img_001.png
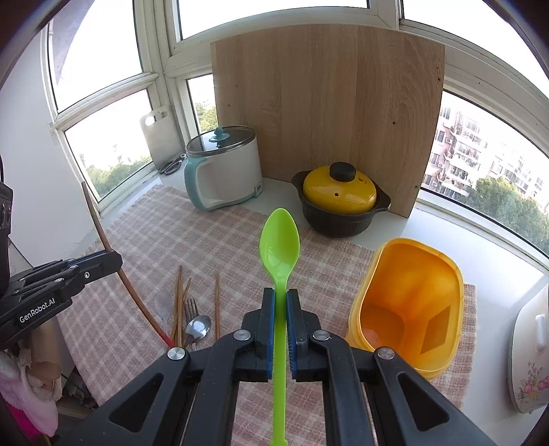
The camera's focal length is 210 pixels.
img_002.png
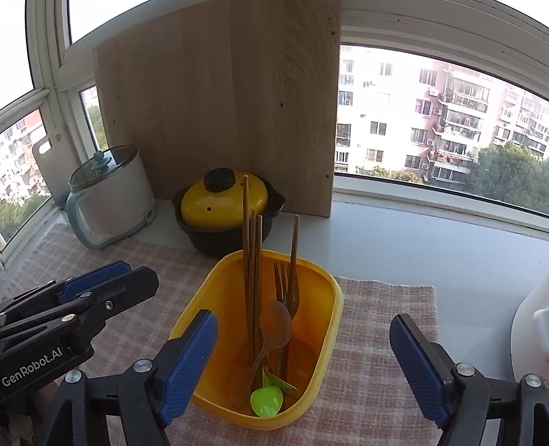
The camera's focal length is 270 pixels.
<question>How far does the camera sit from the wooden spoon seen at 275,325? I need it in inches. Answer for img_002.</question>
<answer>9</answer>
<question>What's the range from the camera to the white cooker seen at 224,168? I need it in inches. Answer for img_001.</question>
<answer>16</answer>
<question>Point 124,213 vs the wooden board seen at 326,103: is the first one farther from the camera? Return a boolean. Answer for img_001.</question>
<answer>True</answer>
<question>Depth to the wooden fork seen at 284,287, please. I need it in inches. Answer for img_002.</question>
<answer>9</answer>
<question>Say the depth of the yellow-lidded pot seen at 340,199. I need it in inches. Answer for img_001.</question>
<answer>14</answer>
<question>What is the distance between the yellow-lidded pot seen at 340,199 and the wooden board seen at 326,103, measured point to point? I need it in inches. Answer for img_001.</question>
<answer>9</answer>
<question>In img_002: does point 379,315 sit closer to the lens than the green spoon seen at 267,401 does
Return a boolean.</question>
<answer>False</answer>
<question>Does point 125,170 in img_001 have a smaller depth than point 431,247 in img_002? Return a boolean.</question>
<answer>False</answer>
